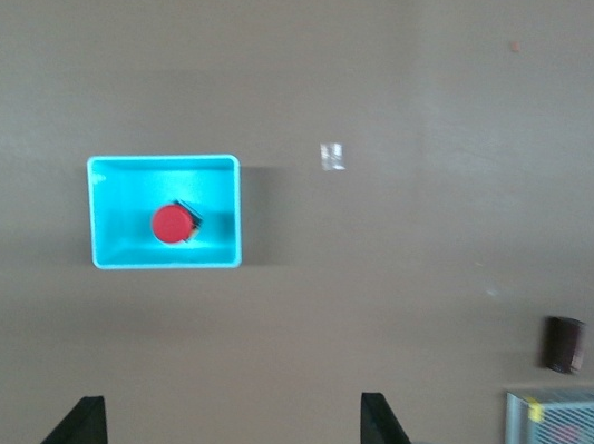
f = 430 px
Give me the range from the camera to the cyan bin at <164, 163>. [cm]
The camera is 44.0 centimetres from the cyan bin.
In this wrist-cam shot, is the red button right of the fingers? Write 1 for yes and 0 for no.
0
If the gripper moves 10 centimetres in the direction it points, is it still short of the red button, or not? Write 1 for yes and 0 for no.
1
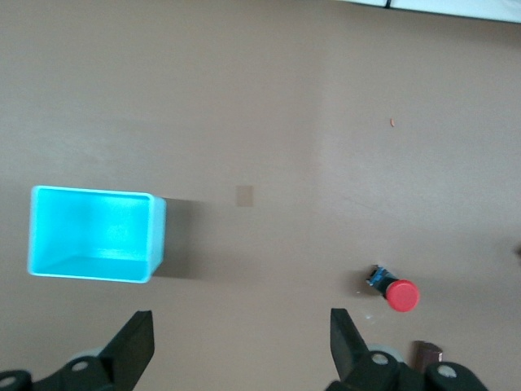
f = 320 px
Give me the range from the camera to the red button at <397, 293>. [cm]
The camera is 36.6 centimetres from the red button at <397, 293>.
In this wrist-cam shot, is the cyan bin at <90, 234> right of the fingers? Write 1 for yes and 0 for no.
0
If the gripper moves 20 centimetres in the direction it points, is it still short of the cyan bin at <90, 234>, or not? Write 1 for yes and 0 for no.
1
